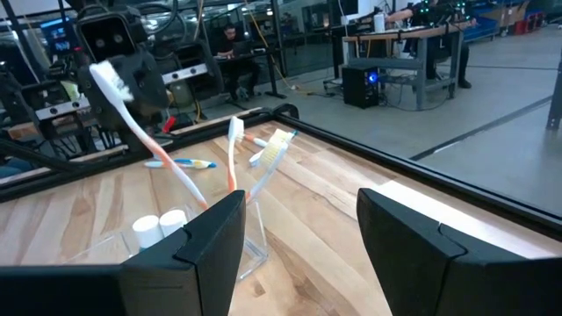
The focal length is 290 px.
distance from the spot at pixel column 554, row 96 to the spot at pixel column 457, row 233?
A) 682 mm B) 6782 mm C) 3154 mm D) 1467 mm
C) 3154 mm
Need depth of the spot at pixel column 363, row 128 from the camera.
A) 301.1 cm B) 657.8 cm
A) 301.1 cm
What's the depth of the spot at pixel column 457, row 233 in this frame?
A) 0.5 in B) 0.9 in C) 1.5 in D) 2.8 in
D) 2.8 in
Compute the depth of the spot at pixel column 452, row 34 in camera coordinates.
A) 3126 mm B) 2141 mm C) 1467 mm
A) 3126 mm
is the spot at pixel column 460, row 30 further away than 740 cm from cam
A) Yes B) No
B) No
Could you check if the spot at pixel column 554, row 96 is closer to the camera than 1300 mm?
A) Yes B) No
B) No
